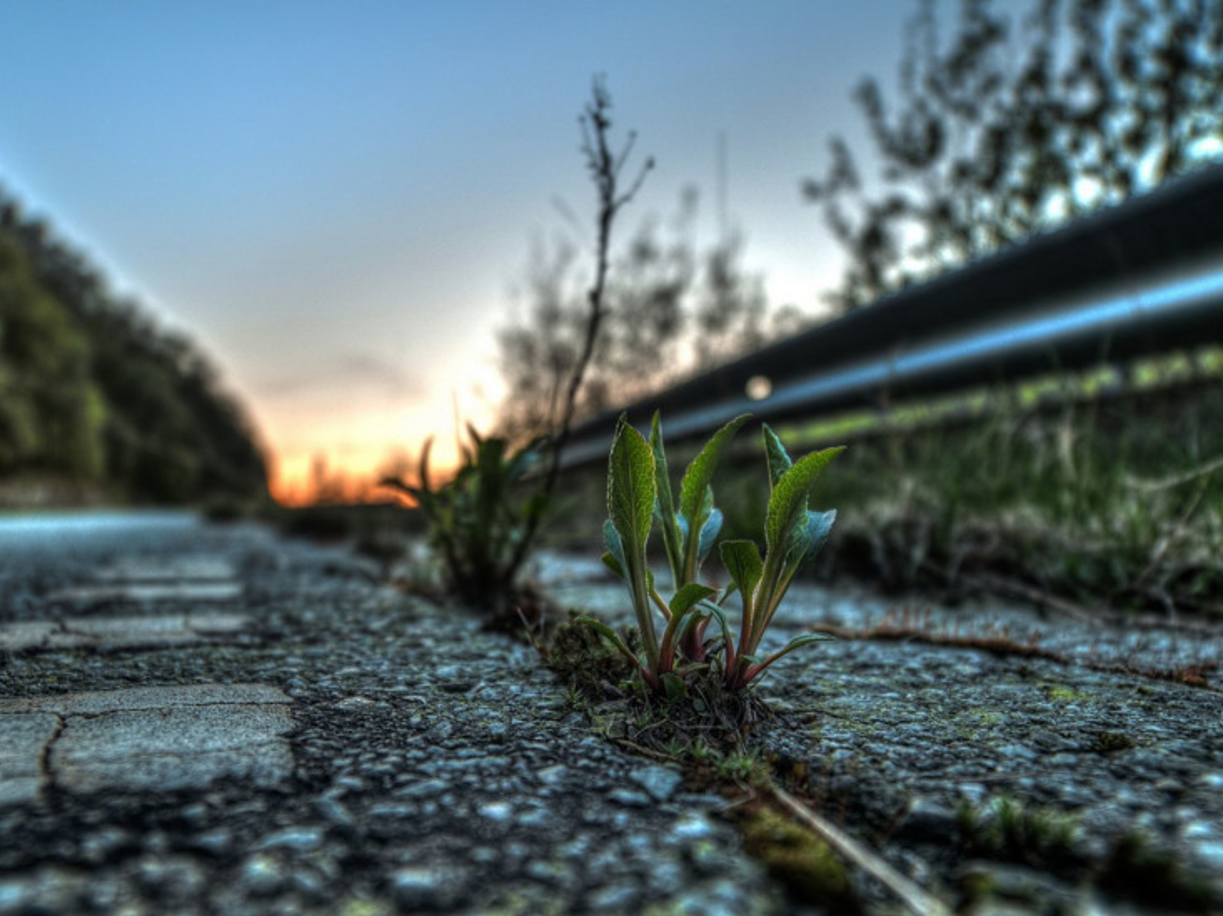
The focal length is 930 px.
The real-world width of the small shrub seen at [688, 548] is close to three inches.
